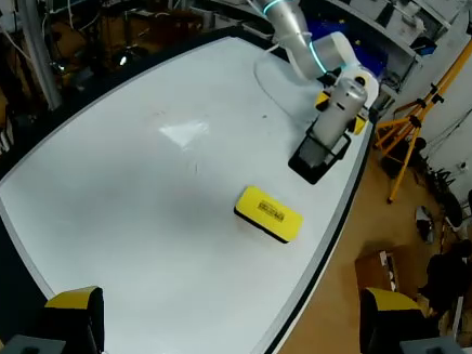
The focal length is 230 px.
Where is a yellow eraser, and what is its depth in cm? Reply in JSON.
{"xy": [256, 207], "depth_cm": 36.4}
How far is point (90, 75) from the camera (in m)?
1.036
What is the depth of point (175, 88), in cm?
49.9
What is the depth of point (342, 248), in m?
1.262
